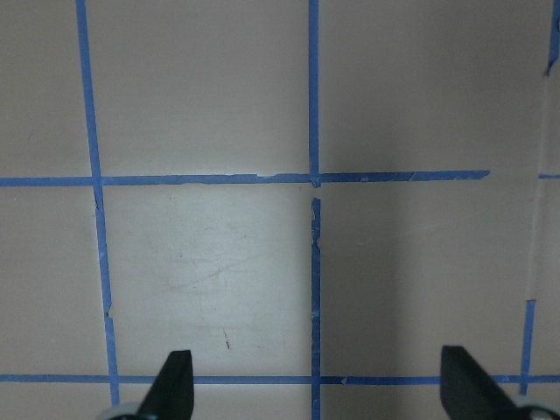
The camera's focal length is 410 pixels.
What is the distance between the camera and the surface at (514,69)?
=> 16.3 inches
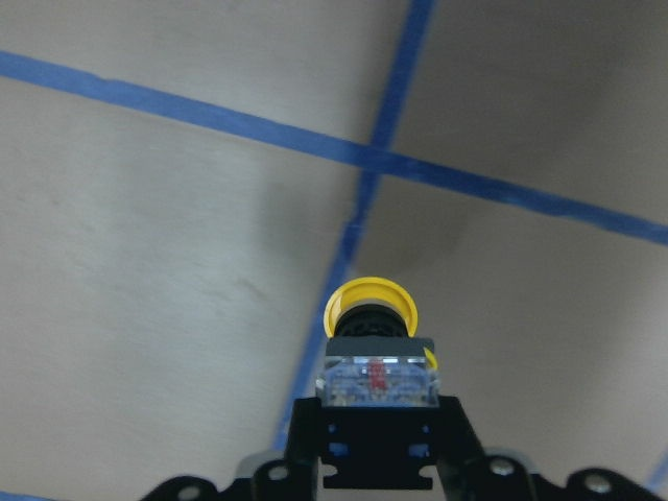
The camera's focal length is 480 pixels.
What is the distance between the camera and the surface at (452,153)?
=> 8.6 inches
